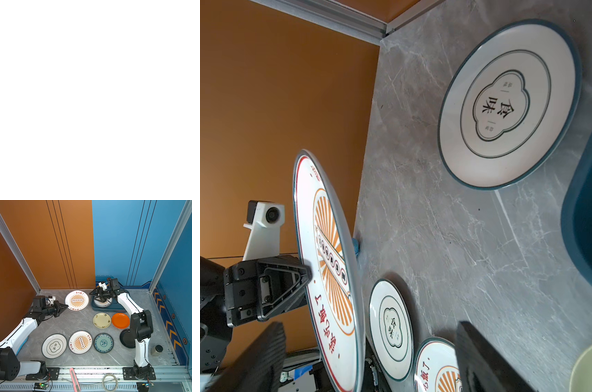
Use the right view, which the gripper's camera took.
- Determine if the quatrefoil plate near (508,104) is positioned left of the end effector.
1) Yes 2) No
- 2) No
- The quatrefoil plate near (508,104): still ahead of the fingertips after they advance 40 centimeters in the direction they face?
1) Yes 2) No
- 2) No
